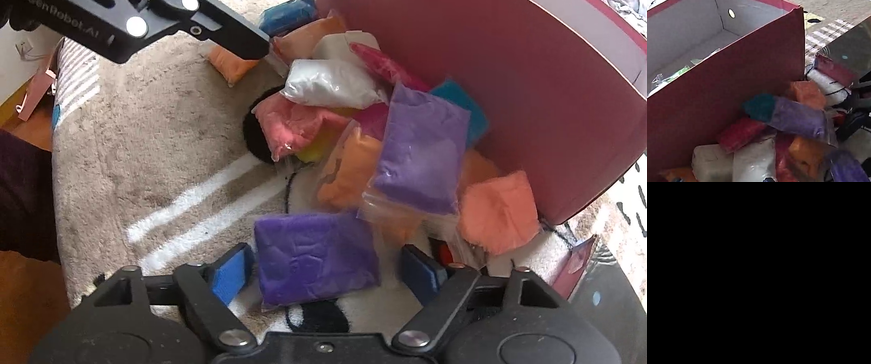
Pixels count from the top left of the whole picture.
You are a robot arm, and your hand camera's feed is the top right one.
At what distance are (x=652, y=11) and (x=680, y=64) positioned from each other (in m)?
0.10

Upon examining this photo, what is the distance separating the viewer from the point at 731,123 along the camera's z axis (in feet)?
0.83

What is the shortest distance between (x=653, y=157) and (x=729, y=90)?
0.332 ft

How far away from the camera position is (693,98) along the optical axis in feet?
0.68

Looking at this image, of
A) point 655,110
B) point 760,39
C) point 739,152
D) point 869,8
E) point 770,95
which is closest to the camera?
point 655,110

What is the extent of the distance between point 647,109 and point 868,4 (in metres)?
0.53

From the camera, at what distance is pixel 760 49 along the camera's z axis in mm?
240

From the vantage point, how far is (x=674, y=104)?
19.6cm

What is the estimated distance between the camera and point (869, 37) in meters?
0.34

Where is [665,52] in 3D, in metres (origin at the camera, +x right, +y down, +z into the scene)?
(-0.155, -0.070, 0.376)

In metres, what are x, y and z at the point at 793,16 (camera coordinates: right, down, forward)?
(0.040, -0.084, 0.254)

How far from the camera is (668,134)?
0.671 ft

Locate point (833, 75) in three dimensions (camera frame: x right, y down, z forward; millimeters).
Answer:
(103, -23, 313)

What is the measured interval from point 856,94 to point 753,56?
11.3cm

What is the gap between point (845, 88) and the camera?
30.6cm

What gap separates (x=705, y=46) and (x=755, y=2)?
5.44 inches

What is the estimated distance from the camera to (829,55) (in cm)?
30.9

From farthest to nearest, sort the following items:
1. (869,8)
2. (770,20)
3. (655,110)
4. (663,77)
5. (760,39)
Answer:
(869,8) > (663,77) > (770,20) > (760,39) > (655,110)

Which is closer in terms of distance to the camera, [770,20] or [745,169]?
[745,169]

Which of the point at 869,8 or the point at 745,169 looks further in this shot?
the point at 869,8

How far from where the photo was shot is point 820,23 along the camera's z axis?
1.420 ft

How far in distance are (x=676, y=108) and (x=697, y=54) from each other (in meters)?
0.21

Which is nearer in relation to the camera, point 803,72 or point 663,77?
point 803,72
